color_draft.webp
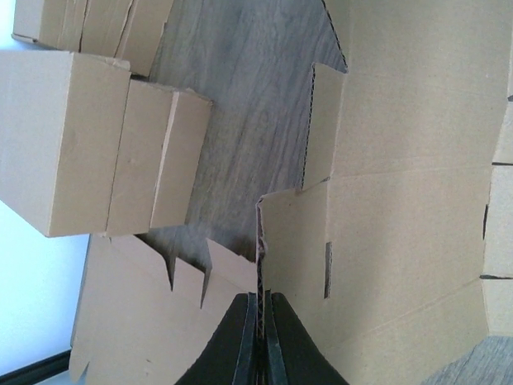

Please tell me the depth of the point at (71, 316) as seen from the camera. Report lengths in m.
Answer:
0.701 m
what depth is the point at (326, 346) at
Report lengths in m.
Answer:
0.149 m
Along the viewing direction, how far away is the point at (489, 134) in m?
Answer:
0.224 m
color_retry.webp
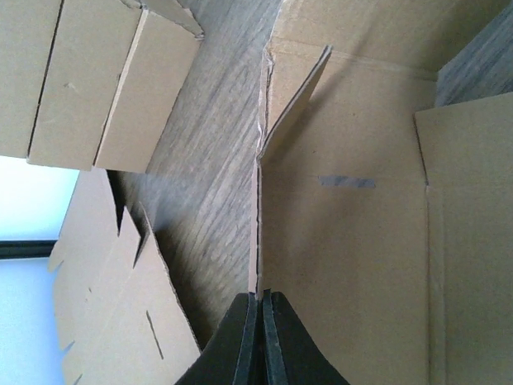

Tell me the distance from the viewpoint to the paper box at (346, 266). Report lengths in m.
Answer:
0.137 m
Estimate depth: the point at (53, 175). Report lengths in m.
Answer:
0.653 m
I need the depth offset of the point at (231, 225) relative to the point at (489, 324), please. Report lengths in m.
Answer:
0.140 m
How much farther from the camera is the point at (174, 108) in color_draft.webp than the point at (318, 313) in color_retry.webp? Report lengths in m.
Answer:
0.267 m
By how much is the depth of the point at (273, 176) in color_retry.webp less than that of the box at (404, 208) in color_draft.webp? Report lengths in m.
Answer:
0.050 m
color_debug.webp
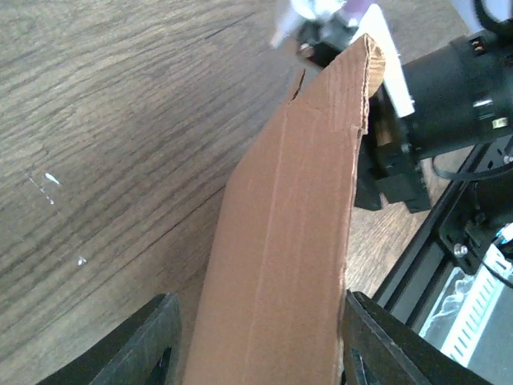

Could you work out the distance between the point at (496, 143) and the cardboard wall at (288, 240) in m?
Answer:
0.477 m
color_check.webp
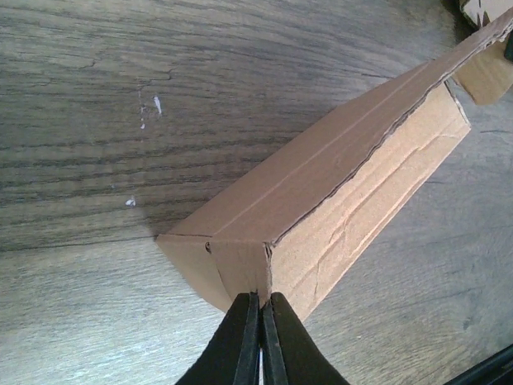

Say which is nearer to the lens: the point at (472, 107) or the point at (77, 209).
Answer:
the point at (77, 209)
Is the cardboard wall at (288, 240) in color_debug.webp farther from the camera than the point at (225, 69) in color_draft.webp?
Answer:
no
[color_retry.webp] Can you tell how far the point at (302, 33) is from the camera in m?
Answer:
0.121 m
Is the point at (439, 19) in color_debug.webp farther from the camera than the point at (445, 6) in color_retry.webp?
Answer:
yes
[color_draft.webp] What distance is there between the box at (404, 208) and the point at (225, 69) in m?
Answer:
0.327 m
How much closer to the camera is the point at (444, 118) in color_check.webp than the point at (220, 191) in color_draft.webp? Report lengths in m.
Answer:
0.247 m
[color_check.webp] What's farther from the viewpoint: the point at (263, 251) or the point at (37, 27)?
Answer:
the point at (37, 27)
